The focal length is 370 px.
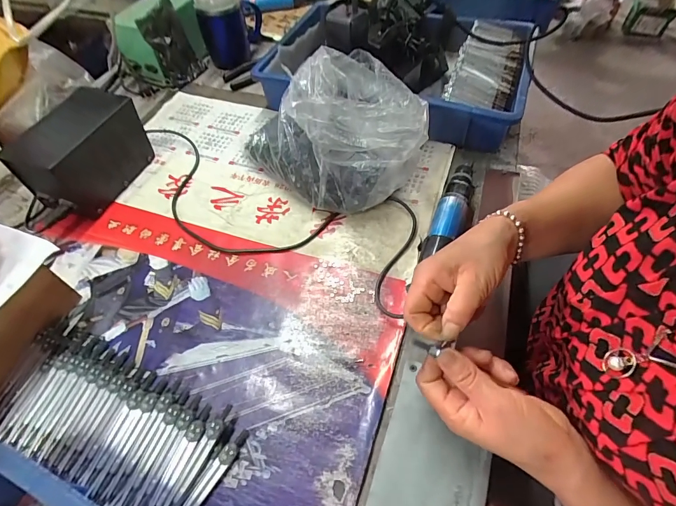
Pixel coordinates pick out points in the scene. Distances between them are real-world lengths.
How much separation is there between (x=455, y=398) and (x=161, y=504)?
0.897ft

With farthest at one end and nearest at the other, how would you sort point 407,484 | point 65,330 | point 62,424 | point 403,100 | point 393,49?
point 393,49, point 403,100, point 65,330, point 62,424, point 407,484

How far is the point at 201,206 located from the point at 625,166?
1.671 ft

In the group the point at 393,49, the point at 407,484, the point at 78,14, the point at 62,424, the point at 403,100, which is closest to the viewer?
the point at 407,484

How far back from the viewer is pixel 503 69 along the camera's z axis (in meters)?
0.59

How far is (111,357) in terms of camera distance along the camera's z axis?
1.351 ft

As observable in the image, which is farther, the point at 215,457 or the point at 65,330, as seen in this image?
the point at 65,330

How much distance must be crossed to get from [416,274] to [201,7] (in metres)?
0.63

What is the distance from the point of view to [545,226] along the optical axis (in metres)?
0.36

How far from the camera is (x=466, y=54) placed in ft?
1.96

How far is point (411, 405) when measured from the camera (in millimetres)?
364

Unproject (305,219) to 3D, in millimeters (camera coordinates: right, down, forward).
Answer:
(-46, -47, 525)

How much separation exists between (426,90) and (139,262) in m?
0.55

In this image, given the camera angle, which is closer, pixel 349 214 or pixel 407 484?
pixel 407 484

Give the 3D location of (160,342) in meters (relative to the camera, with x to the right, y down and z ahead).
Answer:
(-0.202, 0.102, 0.424)

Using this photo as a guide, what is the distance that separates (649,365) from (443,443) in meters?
0.18

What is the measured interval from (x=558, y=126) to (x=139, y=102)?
161.0 cm

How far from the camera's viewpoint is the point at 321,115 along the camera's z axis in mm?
452

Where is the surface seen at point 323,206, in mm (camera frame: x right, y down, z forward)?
(-20, -63, 512)

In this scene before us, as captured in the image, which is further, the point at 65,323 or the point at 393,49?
the point at 393,49

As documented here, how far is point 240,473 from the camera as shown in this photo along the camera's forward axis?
346mm

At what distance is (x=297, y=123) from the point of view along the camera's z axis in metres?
0.47

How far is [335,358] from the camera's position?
0.40 meters
